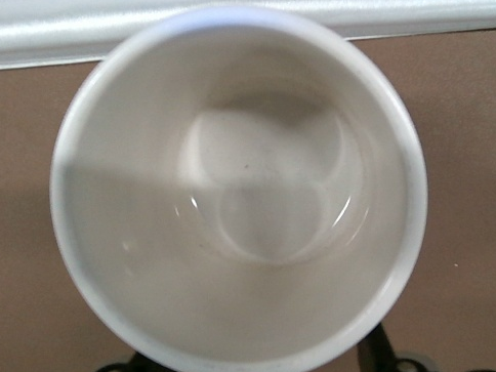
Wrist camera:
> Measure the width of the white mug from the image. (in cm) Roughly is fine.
Around 9 cm
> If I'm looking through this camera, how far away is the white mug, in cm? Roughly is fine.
Around 17 cm
